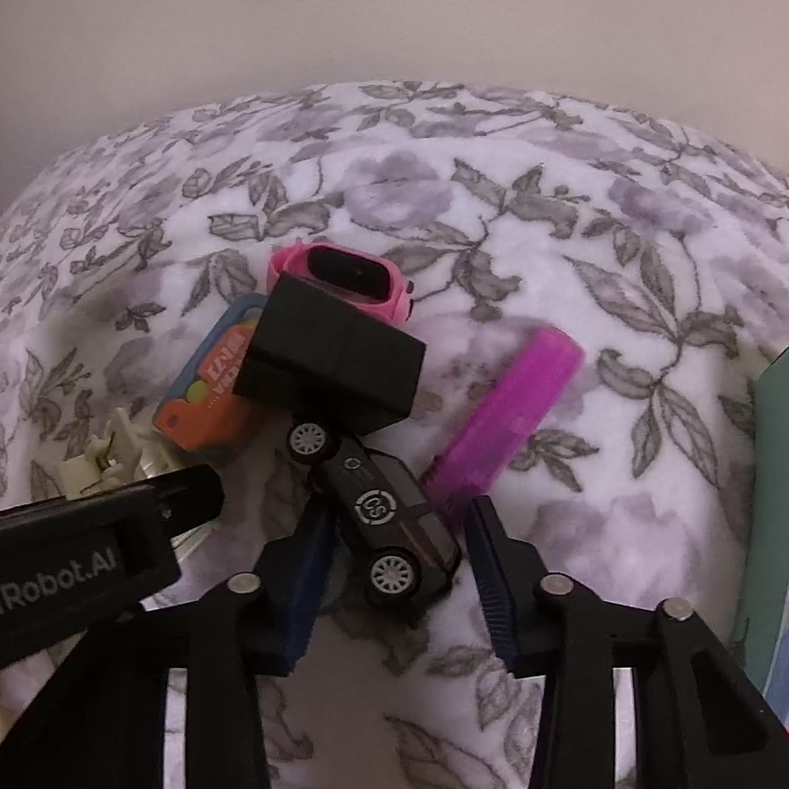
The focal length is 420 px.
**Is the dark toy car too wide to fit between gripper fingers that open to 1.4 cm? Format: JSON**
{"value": true}

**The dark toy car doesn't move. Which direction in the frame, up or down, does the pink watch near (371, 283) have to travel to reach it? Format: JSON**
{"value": "down"}

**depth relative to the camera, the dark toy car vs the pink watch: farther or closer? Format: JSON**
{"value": "closer"}

